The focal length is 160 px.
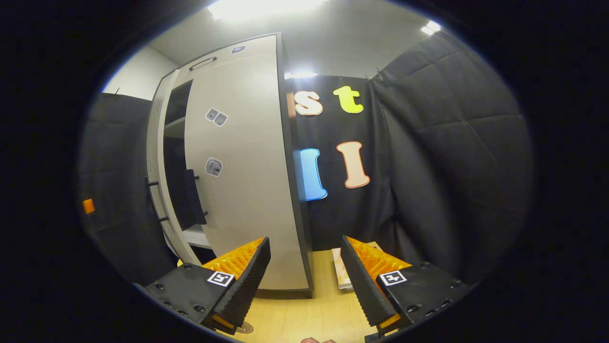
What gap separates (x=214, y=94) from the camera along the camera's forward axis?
10.36 inches

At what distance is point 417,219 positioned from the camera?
640 mm

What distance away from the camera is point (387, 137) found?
0.869 meters

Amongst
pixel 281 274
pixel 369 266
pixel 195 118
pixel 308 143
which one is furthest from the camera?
pixel 308 143

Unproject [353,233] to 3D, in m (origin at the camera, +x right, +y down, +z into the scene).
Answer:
(0.305, 0.419, 0.862)

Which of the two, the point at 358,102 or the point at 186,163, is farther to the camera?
the point at 358,102

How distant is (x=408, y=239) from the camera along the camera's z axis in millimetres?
721

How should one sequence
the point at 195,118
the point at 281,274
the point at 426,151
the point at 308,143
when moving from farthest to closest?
the point at 308,143
the point at 426,151
the point at 281,274
the point at 195,118

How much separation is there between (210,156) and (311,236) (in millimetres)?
754

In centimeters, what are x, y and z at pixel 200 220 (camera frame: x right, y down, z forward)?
(-24.0, 11.7, 26.9)

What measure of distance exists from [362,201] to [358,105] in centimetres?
73.8

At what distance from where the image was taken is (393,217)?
0.847m

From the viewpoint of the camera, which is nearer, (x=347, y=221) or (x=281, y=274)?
(x=281, y=274)

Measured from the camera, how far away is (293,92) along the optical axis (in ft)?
2.907

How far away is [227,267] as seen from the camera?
0.080 m

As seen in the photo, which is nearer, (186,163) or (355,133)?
(186,163)

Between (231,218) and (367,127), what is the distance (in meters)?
0.957

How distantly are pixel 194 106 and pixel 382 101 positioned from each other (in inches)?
42.01

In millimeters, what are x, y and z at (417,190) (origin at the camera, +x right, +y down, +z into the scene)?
(613, 96, 656)

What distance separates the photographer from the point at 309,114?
87.5 cm

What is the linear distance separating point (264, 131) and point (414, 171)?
2.597ft

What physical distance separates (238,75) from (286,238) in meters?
0.465

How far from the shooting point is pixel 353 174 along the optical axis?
0.864 meters
